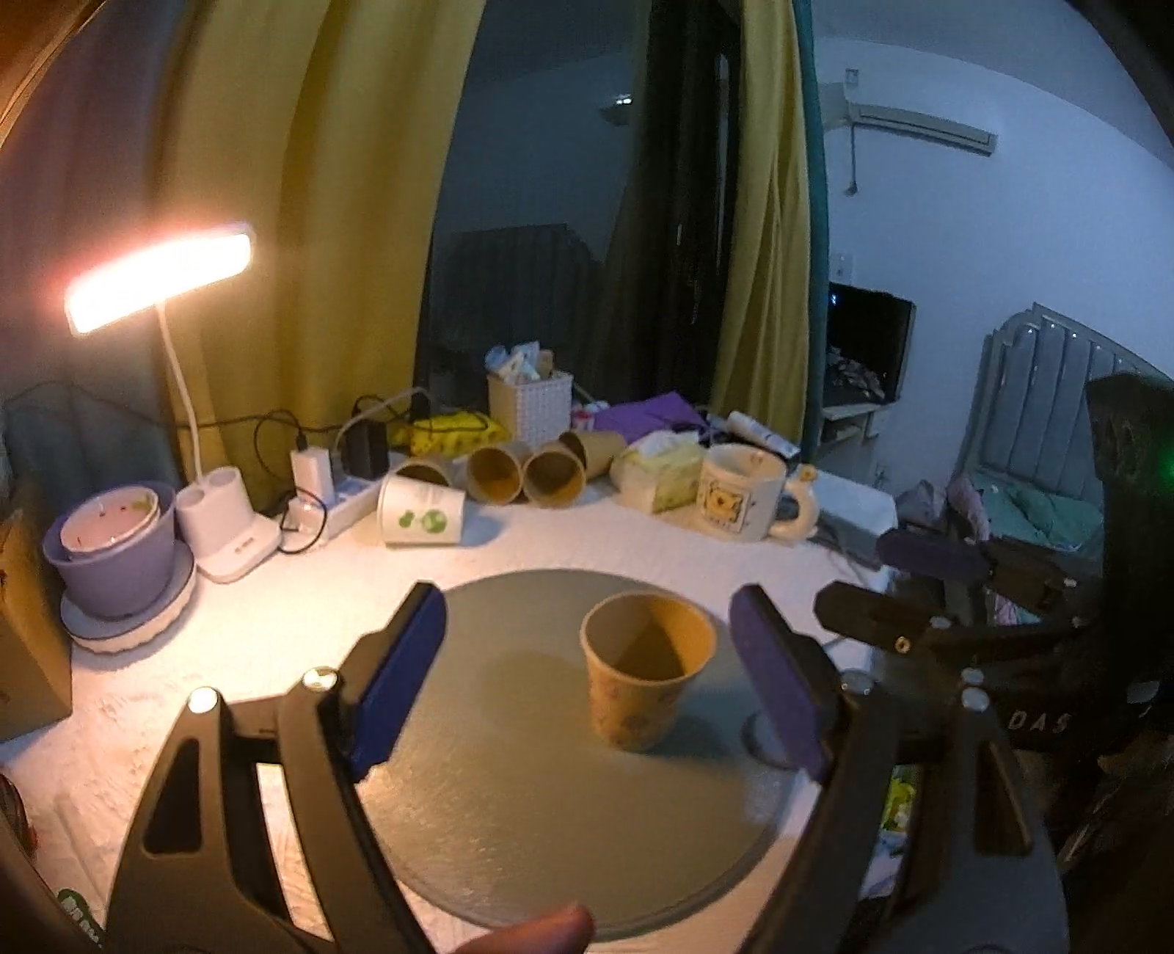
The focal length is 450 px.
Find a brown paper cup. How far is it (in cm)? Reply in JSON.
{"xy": [495, 468], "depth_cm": 54.2}
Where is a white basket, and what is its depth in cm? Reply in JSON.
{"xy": [536, 412], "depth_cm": 63.3}
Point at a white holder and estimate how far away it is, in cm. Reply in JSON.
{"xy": [230, 538], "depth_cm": 36.1}
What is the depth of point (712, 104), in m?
0.929
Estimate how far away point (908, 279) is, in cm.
151.6
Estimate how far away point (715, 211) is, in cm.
106.7
